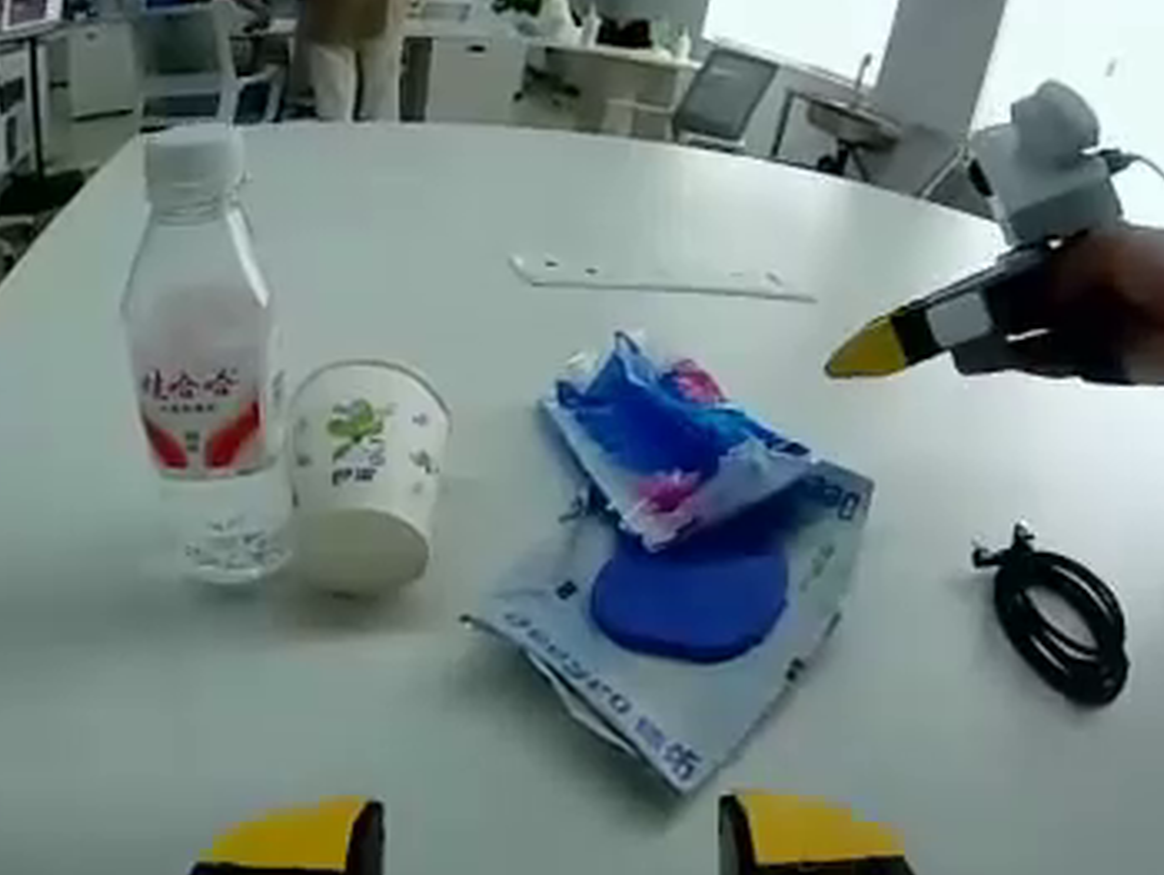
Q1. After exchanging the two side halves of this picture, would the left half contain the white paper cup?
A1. no

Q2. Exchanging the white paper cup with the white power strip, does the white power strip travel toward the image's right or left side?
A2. left

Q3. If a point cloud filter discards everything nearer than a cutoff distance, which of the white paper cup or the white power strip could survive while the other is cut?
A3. the white power strip

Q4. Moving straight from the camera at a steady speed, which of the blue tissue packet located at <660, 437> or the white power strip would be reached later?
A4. the white power strip

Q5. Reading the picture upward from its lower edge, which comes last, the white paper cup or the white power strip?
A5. the white power strip

